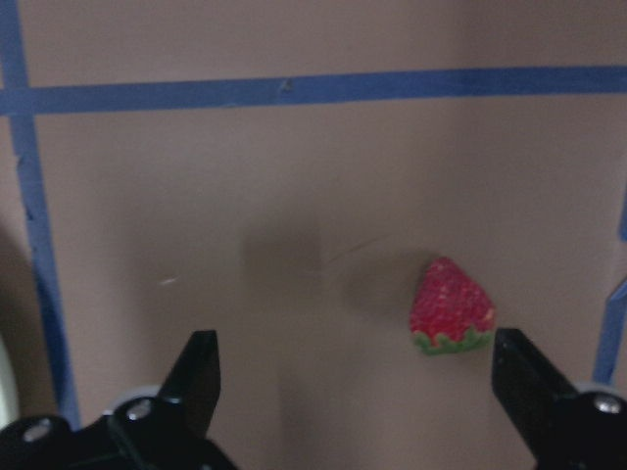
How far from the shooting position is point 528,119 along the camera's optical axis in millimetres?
172

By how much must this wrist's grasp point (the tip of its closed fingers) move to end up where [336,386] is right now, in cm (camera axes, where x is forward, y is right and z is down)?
(4.1, -0.5, 2.8)

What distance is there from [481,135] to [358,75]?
0.169 feet

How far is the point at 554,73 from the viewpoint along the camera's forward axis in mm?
167

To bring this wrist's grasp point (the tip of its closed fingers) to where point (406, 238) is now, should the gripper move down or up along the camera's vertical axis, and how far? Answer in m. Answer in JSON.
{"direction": "up", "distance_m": 0.037}

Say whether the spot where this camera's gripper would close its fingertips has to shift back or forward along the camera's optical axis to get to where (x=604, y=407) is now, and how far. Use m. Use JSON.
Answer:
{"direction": "back", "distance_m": 0.062}

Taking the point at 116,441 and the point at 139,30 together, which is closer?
the point at 116,441

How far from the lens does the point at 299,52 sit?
0.165 m

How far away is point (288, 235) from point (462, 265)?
0.072 m

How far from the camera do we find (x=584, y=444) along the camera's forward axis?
0.278ft

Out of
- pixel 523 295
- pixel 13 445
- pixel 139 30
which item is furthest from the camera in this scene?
pixel 523 295

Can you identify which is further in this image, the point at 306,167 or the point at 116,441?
the point at 306,167

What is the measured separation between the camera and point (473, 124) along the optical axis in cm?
17.2

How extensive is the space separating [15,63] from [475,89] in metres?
0.168

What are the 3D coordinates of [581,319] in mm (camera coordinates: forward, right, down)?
(193, 110, 36)

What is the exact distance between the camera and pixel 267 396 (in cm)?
20.1

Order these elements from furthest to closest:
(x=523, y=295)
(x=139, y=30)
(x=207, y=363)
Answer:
(x=523, y=295) > (x=139, y=30) > (x=207, y=363)

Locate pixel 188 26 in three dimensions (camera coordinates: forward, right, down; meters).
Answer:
(0.162, -0.047, -0.073)

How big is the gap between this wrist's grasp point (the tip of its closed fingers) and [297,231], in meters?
0.050

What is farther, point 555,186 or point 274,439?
point 274,439

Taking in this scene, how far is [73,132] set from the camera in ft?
0.563

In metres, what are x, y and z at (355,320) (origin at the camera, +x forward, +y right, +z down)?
(0.192, 0.014, 0.036)

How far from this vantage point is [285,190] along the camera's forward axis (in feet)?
0.583

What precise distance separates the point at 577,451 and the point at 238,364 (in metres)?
0.143

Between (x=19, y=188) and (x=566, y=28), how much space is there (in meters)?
0.213

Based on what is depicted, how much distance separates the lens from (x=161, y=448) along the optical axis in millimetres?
84

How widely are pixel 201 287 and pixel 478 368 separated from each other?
0.123 metres
